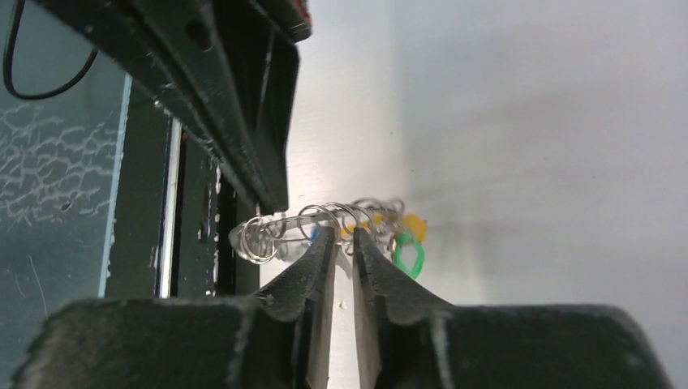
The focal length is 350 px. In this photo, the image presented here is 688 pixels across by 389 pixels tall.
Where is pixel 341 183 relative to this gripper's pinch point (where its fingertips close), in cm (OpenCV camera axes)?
(-0.3, -2.6, 14.0)

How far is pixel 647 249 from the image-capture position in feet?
0.72

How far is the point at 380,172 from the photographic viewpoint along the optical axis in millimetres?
283

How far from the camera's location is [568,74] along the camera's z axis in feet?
0.86

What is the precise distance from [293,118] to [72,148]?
265 mm

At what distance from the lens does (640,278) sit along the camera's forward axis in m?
0.22

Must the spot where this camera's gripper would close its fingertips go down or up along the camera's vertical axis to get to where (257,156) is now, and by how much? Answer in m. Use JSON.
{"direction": "up", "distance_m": 0.033}

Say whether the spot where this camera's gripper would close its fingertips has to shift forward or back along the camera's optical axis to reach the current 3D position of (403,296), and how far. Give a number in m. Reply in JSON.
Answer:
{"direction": "back", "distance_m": 0.070}

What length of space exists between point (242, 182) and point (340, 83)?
0.20 m

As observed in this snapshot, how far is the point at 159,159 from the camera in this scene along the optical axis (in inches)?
13.58

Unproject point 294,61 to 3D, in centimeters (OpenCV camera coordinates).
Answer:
(-2.5, -6.3, 16.6)

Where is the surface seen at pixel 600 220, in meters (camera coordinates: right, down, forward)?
(0.170, 0.017, 0.232)

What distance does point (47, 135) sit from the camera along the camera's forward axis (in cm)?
40.0

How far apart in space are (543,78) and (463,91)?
6.0 cm

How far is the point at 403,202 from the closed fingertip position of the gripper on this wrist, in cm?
13.1

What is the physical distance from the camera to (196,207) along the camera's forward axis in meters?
0.32

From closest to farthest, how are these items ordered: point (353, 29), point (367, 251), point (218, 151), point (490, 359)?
point (490, 359) < point (367, 251) < point (218, 151) < point (353, 29)

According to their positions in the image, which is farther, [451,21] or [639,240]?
[451,21]

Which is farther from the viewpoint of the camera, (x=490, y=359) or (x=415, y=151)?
(x=415, y=151)

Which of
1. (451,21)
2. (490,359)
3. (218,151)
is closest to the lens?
(490,359)

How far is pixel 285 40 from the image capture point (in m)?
0.16

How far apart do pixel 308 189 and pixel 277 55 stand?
150 millimetres

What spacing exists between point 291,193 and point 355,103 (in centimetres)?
9.6

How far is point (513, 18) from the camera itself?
11.23 inches

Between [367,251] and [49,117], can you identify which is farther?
[49,117]

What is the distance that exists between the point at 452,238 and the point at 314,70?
19.7cm

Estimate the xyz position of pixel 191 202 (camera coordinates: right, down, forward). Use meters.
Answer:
(-0.146, 0.007, 0.324)
